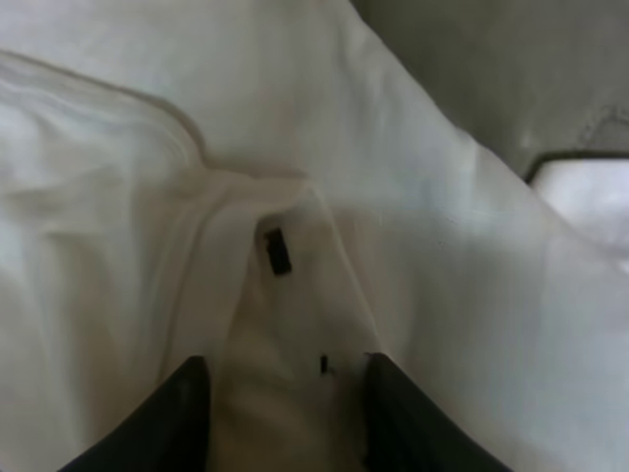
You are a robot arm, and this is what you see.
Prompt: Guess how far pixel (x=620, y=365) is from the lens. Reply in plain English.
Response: The camera is 3.4 inches from pixel (x=620, y=365).

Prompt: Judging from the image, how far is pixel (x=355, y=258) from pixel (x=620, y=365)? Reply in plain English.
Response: Approximately 2.2 inches.

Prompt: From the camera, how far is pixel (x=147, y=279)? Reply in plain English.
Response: I'd estimate 4.1 inches.

